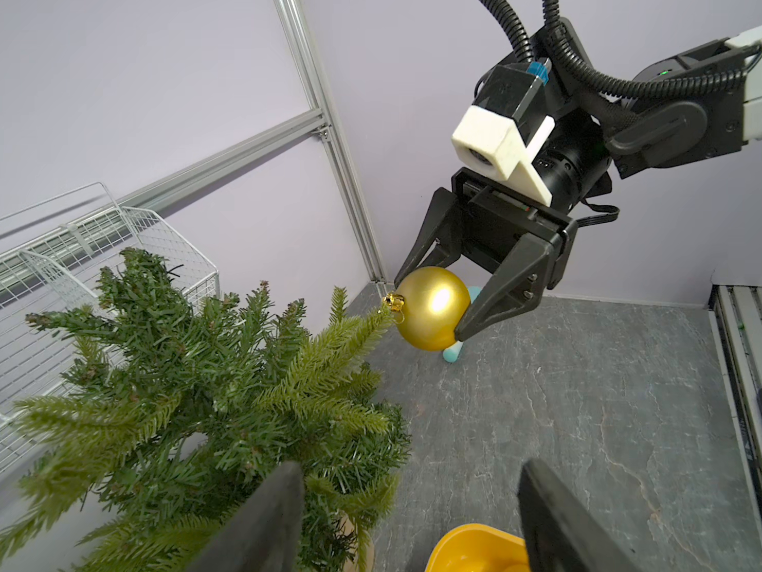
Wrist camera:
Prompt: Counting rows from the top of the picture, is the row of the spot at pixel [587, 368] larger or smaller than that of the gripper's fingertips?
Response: smaller

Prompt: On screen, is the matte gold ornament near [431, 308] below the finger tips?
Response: no

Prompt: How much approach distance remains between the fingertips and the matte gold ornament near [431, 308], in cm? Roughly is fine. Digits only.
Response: 13

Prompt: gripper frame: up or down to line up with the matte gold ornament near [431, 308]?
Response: down

